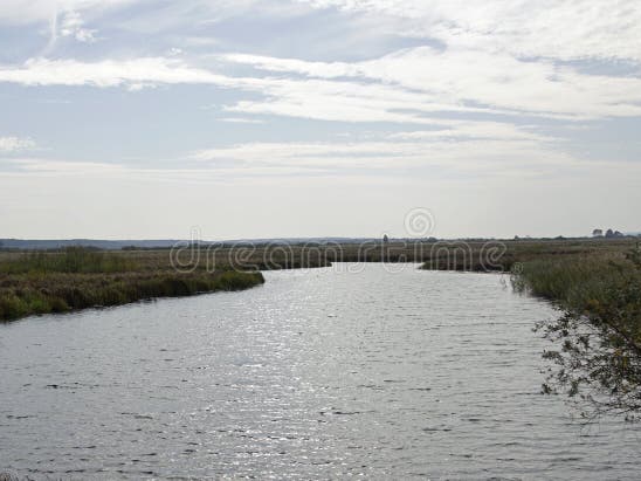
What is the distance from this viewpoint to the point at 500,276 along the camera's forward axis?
66.1 metres

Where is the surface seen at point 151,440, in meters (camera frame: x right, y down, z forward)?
(-3.60, 4.26, 16.21)

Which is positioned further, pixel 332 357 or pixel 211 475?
pixel 332 357

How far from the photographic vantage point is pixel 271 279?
75459mm

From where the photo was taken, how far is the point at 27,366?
25869 millimetres

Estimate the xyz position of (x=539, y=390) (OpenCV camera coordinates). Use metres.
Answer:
(5.80, 3.96, 19.78)

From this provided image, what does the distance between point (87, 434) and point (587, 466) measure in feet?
34.5

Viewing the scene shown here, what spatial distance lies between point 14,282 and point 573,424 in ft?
142

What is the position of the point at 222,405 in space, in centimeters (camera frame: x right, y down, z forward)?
(-250, 423, 1946)

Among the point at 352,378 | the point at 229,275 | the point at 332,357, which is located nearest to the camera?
the point at 352,378

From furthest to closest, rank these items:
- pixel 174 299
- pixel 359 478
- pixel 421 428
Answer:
pixel 174 299
pixel 421 428
pixel 359 478

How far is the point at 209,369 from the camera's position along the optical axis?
81.7ft

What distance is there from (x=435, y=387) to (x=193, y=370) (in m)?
8.29

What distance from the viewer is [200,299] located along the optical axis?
52879 millimetres

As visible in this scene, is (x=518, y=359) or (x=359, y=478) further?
(x=518, y=359)

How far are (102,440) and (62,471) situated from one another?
6.72ft

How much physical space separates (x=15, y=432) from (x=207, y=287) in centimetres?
4262

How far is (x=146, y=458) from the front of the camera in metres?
14.9

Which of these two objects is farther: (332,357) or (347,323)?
(347,323)

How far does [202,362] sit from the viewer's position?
26.4m

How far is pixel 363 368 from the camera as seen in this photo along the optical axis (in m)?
24.7

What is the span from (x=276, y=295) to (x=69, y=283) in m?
14.2

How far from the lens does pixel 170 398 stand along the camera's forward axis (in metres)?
20.4
